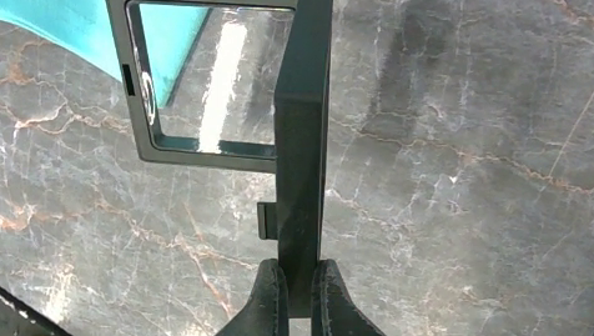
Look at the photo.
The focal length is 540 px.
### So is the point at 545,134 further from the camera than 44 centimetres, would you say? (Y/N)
N

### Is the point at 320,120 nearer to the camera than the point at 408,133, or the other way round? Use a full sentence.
Between the point at 408,133 and the point at 320,120, the one that comes first in depth is the point at 320,120.

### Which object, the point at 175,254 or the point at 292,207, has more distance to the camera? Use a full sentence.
Of the pair the point at 175,254 and the point at 292,207, the one farther out is the point at 175,254.

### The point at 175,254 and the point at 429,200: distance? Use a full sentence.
Measured point to point, the point at 175,254 and the point at 429,200 are 13.7 centimetres apart.

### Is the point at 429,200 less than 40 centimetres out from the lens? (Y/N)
Y

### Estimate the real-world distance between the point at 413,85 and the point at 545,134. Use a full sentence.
The direct distance between the point at 413,85 and the point at 545,134 works out to 5.6 centimetres.

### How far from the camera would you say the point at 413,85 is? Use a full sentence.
From the look of it, the point at 413,85 is 22.6 centimetres from the camera.

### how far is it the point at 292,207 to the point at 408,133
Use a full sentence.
Going straight from the point at 292,207 to the point at 408,133 covers 12.0 centimetres.

